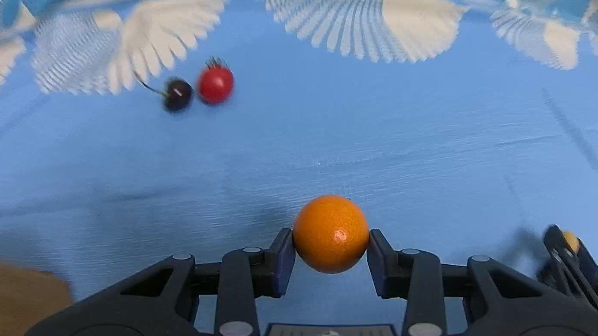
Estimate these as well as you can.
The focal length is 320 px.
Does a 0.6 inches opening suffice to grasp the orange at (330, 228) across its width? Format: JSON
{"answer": false}

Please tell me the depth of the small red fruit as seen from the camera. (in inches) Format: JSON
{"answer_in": 9.7}

